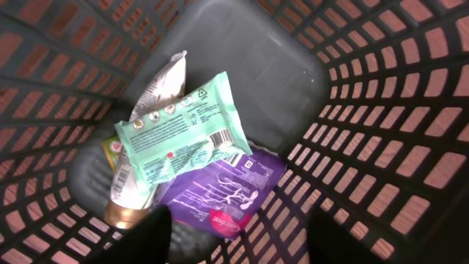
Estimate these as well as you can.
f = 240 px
- Tell me whether the barcode at (220, 136) is left or right of the end effector.
= left
- Which way is the purple pack at (214, 196) from the gripper, left or right?
= left
- How far to go forward till I'm level with the barcode at (220, 136) (cm)?
= 14.1
- how far till the fingertips are even with the purple pack at (214, 196)
Report lengths in cm.
= 14.5
